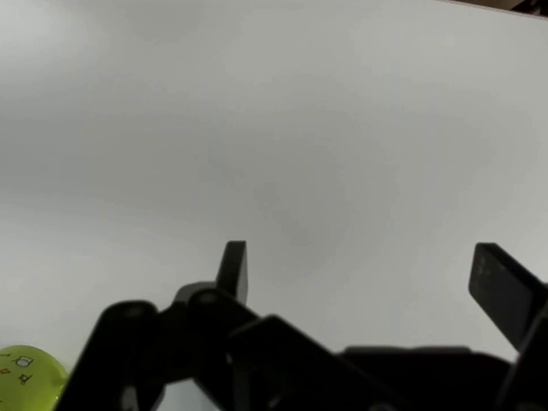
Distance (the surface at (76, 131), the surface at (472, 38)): 32.0 cm
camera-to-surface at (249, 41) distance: 32.7 cm
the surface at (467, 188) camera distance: 33.7 cm
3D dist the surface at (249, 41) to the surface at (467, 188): 21.0 cm
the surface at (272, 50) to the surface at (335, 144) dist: 8.9 cm
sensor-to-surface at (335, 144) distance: 33.6 cm
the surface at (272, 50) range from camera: 32.7 cm
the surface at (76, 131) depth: 34.2 cm
